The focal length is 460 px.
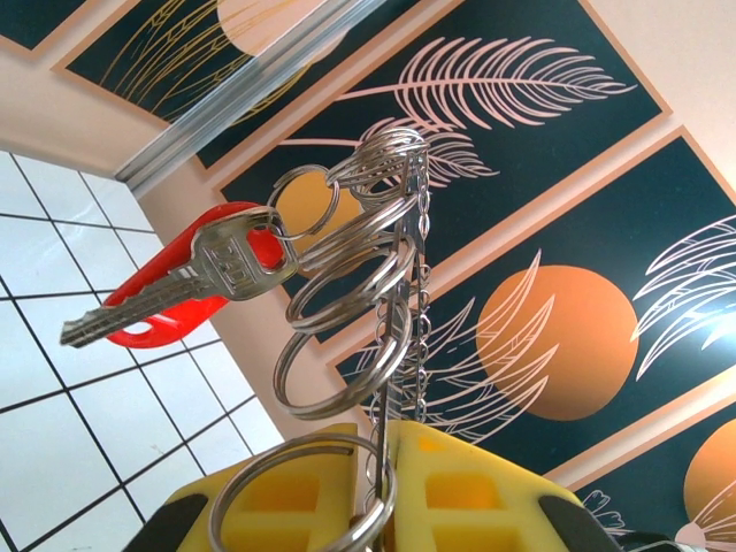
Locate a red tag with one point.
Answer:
(198,314)

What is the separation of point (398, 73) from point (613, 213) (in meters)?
0.384

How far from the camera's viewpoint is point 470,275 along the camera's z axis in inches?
27.19

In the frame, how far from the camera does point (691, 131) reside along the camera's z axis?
0.631 meters

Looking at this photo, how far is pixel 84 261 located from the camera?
1.745 feet

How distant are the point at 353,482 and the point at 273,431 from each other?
0.648 meters

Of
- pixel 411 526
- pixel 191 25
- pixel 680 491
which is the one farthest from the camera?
pixel 680 491

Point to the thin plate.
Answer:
[395,395]

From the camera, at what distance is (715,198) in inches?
24.73

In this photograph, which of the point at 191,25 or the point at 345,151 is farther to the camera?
the point at 345,151

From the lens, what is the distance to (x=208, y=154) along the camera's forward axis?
30.09 inches

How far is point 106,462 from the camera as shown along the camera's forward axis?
1.316ft

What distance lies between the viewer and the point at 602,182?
0.653 meters

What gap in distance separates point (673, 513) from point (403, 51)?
0.793m

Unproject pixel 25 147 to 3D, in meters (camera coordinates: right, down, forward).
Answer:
(-0.437, -0.168, 0.579)

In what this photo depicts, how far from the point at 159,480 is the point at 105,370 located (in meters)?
0.124

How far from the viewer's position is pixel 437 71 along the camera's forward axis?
0.692 metres

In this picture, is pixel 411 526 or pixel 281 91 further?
pixel 281 91

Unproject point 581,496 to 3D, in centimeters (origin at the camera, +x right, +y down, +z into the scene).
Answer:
(32.0, 32.3, 66.9)
